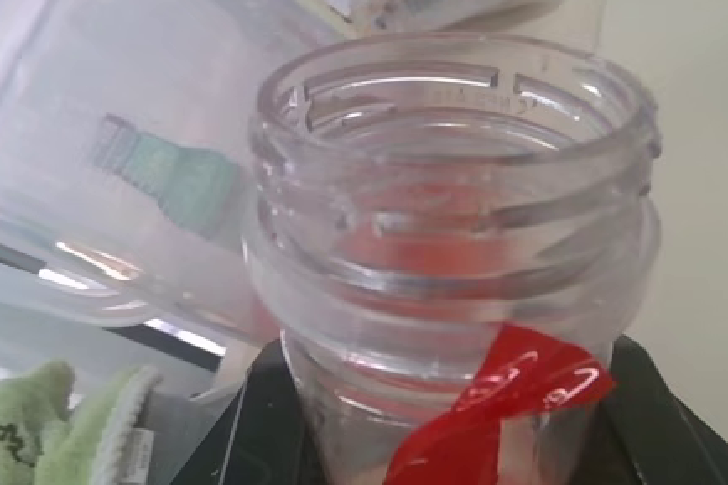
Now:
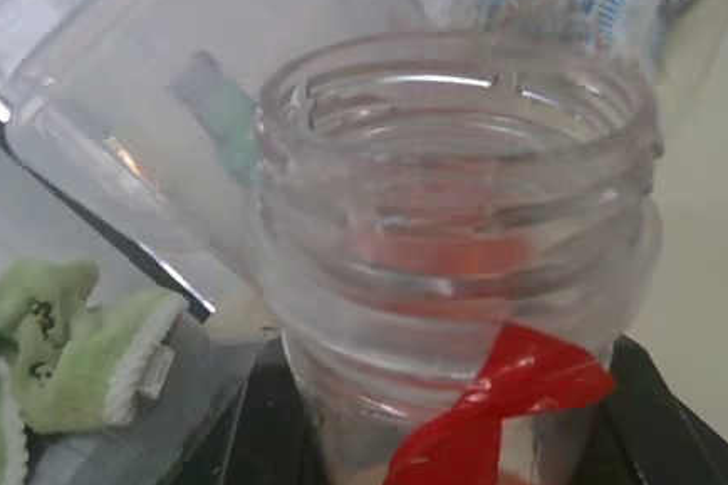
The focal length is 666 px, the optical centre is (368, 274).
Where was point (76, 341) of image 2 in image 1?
[47, 455]
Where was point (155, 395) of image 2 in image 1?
[142, 482]
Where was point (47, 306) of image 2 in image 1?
[12, 428]
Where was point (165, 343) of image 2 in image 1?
[139, 426]
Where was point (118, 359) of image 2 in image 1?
[92, 461]
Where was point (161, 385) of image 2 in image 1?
[147, 469]
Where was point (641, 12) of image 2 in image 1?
out of view
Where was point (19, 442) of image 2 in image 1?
out of view
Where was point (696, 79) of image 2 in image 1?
out of view
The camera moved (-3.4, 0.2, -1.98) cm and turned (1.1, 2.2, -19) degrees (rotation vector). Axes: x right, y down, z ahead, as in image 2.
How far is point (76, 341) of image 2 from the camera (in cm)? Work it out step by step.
Same point in image 1: (47, 455)
Lens distortion: small
Without the rotation = (47, 455) rotated by (-1.1, -2.2, 19) degrees = (-31, 351)
Disparity in x = -31 - 76 = -107 px
Pixels from centre = -31 - 368 = -399 px
Depth = (focal length * move right - pixels from centre * move ahead) / disparity = (666 * (-3.4) - (-399) * (-1.98)) / (-107) = (-2264.4 - 790.02) / (-107) = -3054.42 / (-107) = 28.5 cm
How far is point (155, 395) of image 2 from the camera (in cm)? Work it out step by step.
Same point in image 1: (142, 482)
Lens distortion: small
Without the rotation = (142, 482) rotated by (-1.1, -2.2, 19) degrees = (53, 408)
Disparity in x = 53 - 155 = -102 px
Pixels from centre = 53 - 368 = -315 px
Depth = (focal length * move right - pixels from centre * move ahead) / disparity = (666 * (-3.4) - (-315) * (-1.98)) / (-102) = (-2264.4 - 623.7) / (-102) = -2888.1 / (-102) = 28.3 cm
